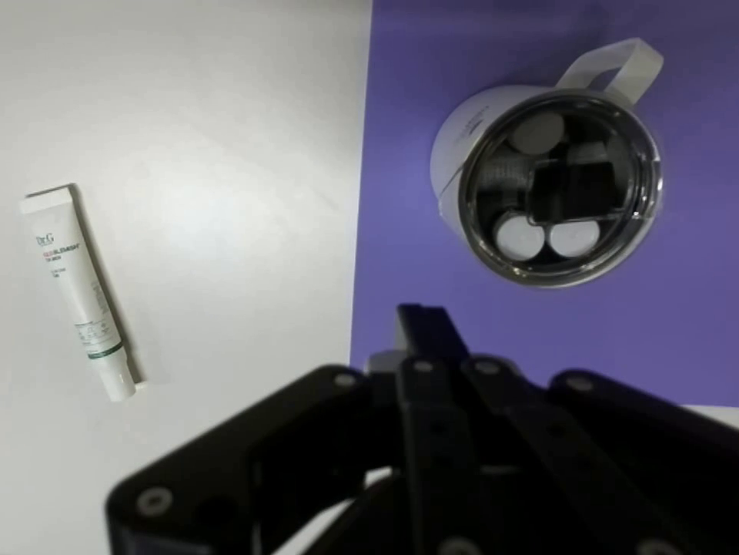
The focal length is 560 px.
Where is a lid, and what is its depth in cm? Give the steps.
Pixel: (108, 364)
Edge pixels: (107, 354), (124, 399)
Size in pixels = √((124 − 107)² + (399 − 354)²) = 48 px
Real size ≈ 3.4 cm
Depth = focal length × real size ÷ size in pixels = 560 × 3.4 ÷ 48 = 39.7 cm
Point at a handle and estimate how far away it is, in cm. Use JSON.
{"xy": [629, 56], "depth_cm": 23.6}
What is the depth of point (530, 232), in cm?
25.6
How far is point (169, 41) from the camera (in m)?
0.32
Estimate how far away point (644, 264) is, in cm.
35.2
